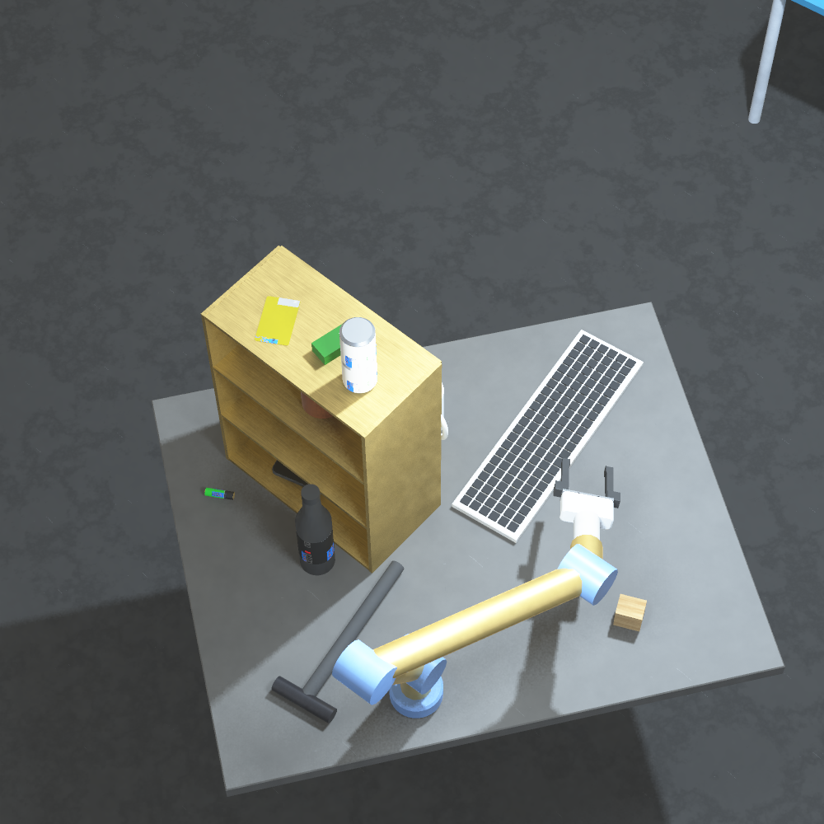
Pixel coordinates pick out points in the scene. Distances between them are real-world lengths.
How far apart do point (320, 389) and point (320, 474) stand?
290 mm

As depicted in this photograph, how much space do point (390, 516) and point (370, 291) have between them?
4.159 feet

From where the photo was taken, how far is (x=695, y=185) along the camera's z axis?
14.803 feet

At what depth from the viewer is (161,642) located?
390.0 centimetres

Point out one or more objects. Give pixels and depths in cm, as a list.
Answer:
- hammer (344,639): 317.3 cm
- bottle (315,533): 314.4 cm

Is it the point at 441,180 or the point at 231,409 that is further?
the point at 441,180

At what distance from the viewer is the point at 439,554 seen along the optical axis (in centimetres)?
328.4

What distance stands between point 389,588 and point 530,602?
0.38 m

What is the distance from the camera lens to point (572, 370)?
346.0 centimetres

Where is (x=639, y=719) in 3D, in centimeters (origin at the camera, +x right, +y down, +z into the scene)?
(44.8, 60.5, 380.2)

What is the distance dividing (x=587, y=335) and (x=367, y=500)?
655 millimetres

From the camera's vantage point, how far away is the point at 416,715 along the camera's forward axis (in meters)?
3.11

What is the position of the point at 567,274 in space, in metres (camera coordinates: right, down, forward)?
(0.352, -0.311, 4.379)

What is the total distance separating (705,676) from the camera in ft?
10.37

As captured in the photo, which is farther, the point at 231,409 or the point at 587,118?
the point at 587,118

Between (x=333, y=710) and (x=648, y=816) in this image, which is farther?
(x=648, y=816)

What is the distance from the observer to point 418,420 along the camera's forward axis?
9.916 feet

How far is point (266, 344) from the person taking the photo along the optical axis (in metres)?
2.98
